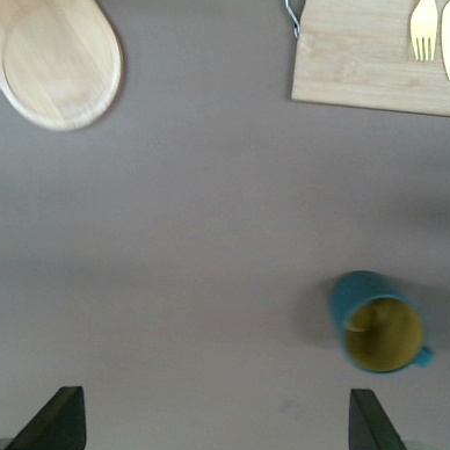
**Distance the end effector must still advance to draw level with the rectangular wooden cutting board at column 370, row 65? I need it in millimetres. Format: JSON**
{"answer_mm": 310}

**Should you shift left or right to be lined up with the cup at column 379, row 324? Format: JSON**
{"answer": "right"}

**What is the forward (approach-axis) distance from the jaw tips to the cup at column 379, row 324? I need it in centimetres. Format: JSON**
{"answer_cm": 32.7}

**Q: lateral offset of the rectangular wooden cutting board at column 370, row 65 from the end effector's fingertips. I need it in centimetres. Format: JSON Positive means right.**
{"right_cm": 13.7}

